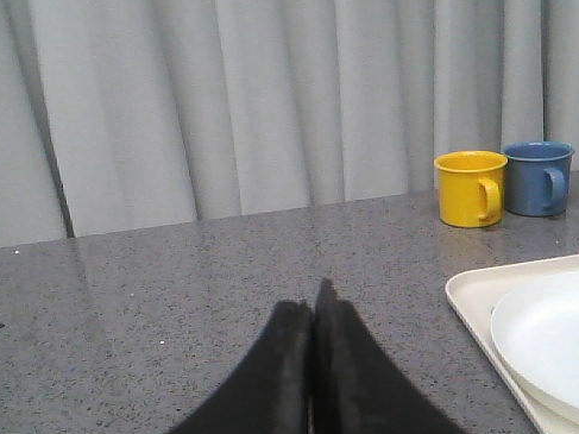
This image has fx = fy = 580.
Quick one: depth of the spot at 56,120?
Around 701 mm.
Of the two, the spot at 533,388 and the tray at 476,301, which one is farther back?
the tray at 476,301
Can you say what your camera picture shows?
It shows a mostly empty speckled grey surface with a yellow mug, a blue mug and a white plate on a cream tray at the right, in front of a pale curtain.
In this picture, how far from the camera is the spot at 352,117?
732 mm, roughly.
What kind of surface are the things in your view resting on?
A speckled dark grey countertop or tabletop
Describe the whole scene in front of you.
A speckled dark grey surface stretches out in front of a pale, pleated curtain. On the right, a yellow mug and a blue mug stand near the back, and a cream tray holding a white plate is partly in view closer to me. A dark, blurry shape, probably part of my gripper, rises from the bottom edge.
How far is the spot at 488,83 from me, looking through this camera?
The camera is 745 mm from the spot at 488,83.
